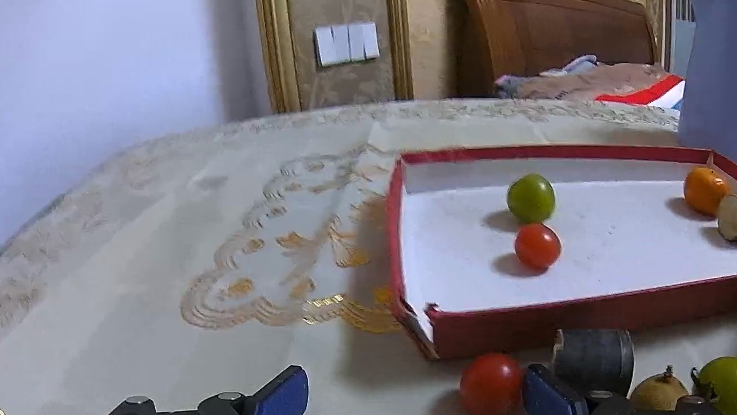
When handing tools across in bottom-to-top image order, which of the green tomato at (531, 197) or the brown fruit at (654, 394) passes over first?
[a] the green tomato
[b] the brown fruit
[b] the brown fruit
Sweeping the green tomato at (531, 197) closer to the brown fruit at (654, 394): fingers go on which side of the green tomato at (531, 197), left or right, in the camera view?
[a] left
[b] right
[a] left
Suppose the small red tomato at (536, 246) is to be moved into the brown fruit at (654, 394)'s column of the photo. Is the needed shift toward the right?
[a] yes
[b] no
[a] yes
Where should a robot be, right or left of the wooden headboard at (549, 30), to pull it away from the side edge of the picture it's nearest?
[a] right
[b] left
[b] left
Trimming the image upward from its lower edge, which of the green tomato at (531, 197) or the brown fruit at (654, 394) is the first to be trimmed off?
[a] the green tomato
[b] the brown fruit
[b] the brown fruit
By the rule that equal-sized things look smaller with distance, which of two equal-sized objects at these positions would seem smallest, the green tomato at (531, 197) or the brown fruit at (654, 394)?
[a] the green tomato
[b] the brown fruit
[a] the green tomato
